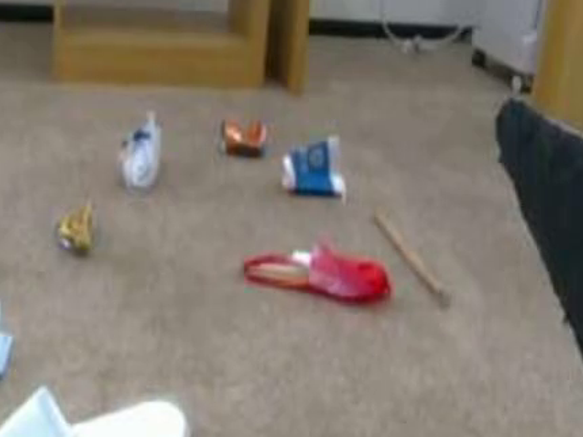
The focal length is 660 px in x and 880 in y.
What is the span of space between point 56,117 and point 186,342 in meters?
0.755

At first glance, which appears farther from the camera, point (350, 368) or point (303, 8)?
point (303, 8)

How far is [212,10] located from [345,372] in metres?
1.601

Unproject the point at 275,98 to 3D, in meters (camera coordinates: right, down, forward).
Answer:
(-0.046, -0.244, 1.758)

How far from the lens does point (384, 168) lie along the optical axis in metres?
1.462

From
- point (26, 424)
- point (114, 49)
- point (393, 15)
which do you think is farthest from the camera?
point (393, 15)

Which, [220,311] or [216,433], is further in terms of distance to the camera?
[220,311]

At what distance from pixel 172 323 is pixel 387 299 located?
1.107 ft

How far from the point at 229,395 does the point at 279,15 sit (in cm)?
118.2

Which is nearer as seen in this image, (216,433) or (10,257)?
(216,433)

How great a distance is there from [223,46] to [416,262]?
0.830 m

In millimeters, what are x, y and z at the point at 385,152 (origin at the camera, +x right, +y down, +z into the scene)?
(209, -116, 1540)

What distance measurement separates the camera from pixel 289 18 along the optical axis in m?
1.764

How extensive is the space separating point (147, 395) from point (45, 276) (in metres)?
0.261

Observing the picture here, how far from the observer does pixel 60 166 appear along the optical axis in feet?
4.024

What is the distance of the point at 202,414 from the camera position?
763 millimetres

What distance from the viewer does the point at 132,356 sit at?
32.24 inches

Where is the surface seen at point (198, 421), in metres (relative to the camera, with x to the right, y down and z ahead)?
(-0.109, 0.173, 0.754)

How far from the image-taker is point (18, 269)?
0.922m

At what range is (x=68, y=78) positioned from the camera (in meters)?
1.618

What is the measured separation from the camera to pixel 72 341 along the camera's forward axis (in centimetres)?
82.0

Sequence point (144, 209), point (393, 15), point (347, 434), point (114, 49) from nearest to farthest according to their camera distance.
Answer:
point (347, 434), point (144, 209), point (114, 49), point (393, 15)

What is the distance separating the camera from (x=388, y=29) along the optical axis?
8.271ft
